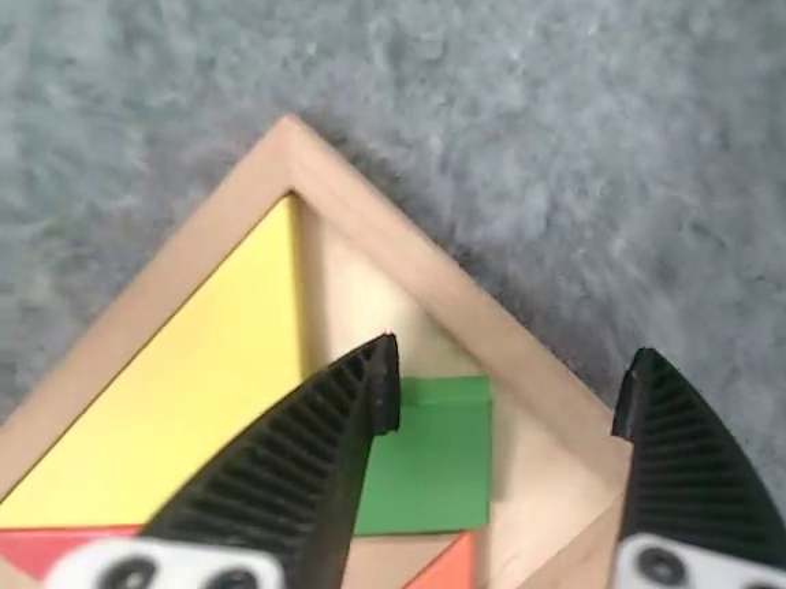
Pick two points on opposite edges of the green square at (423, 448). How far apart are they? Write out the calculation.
True size ≈ 3.3 cm
Edge pixels: (423, 379), (423, 532)
Size in pixels = 532 - 379 = 153 px
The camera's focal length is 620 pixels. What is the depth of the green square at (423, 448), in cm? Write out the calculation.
Depth = focal length · true size / size in pixels = 620 · 3.3 / 153 = 13.4 cm
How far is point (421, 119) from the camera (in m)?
0.124
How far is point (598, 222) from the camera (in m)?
0.130
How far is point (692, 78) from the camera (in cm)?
12.4
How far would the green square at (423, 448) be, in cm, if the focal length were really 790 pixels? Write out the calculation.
Depth = focal length · true size / size in pixels = 790 · 3.3 / 153 = 17.0 cm
